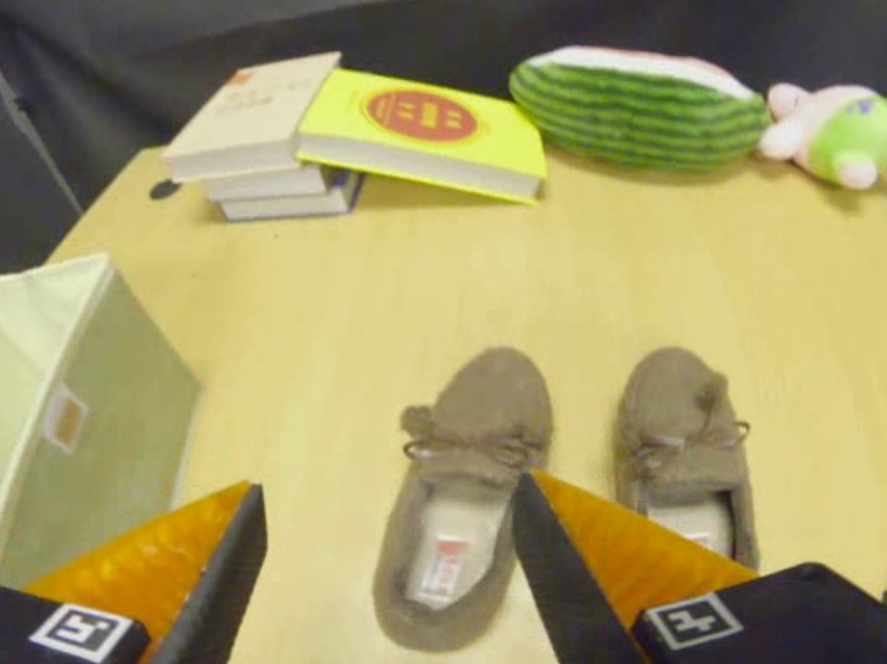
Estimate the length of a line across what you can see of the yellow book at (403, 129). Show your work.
Actual size ~ 27.2 cm
Edges: (306, 111), (544, 157)
Size in the image = sqrt((544 - 306)**2 + (157 - 111)**2) = 242 px
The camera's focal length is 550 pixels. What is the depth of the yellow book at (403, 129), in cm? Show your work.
Distance = focal length * actual size / size in the image = 550 * 27.2 / 242 = 61.8 cm
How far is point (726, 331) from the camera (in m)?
0.39
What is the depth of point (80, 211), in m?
1.12
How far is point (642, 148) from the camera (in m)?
0.56
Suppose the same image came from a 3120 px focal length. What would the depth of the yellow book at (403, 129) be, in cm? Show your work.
Distance = focal length * actual size / size in the image = 3120 * 27.2 / 242 = 350.7 cm
